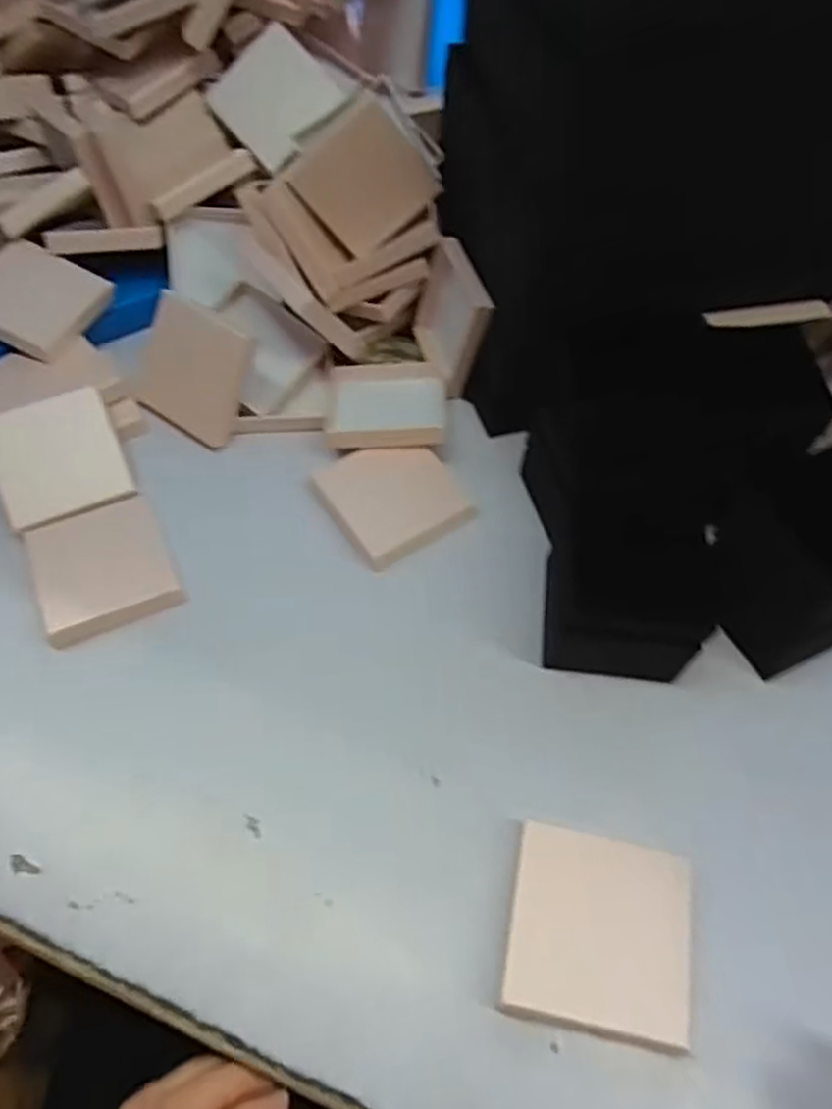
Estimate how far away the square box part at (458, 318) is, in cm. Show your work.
Opposite edges: (443, 237), (454, 399)
Actual size ~ 10.9 cm
Apparent size = sqrt((454 - 443)**2 + (399 - 237)**2) = 162 px
Focal length ~ 760 px
Distance from the camera = focal length * actual size / apparent size = 760 * 10.9 / 162 = 51.1 cm
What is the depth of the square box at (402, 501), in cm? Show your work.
Opposite edges: (340, 527), (445, 464)
Actual size ~ 7.5 cm
Apparent size = sqrt((445 - 340)**2 + (527 - 464)**2) = 122 px
Distance from the camera = focal length * actual size / apparent size = 760 * 7.5 / 122 = 46.7 cm
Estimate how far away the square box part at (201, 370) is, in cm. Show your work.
Opposite edges: (215, 314), (174, 427)
Actual size ~ 7.8 cm
Apparent size = sqrt((215 - 174)**2 + (427 - 314)**2) = 120 px
Distance from the camera = focal length * actual size / apparent size = 760 * 7.8 / 120 = 49.4 cm
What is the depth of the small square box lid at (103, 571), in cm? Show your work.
Opposite edges: (35, 595), (168, 548)
Actual size ~ 8.1 cm
Apparent size = sqrt((168 - 35)**2 + (595 - 548)**2) = 141 px
Distance from the camera = focal length * actual size / apparent size = 760 * 8.1 / 141 = 43.7 cm
